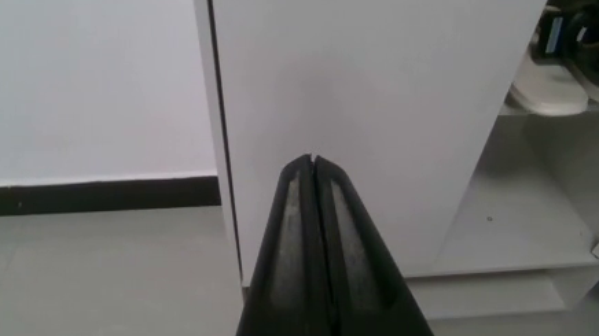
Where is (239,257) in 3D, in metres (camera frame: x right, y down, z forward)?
(-0.065, 0.096, 0.471)

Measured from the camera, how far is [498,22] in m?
0.321

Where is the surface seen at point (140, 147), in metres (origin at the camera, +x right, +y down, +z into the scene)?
(-0.237, -0.031, 0.653)

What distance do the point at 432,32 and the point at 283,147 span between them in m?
0.141

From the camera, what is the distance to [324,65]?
1.071 ft

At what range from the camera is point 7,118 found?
597 mm

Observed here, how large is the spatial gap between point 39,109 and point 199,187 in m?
0.255

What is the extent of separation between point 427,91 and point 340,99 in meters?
0.069

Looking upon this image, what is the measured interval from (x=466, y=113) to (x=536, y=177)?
336 millimetres

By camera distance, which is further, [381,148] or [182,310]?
[182,310]

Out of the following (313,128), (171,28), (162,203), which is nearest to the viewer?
(313,128)

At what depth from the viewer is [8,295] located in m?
0.620

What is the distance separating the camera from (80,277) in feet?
2.115

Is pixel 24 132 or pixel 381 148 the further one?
pixel 24 132

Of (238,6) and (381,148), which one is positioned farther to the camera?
(381,148)

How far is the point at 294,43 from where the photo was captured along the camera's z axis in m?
0.312

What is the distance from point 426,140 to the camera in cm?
38.8

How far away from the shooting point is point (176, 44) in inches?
21.93

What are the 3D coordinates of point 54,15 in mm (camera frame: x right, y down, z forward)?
(-293, -182, 521)

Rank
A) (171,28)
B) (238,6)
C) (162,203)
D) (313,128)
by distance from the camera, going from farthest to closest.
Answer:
(162,203), (171,28), (313,128), (238,6)

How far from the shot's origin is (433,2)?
0.305 meters

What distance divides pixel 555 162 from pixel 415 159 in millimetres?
350

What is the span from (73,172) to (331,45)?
518 millimetres
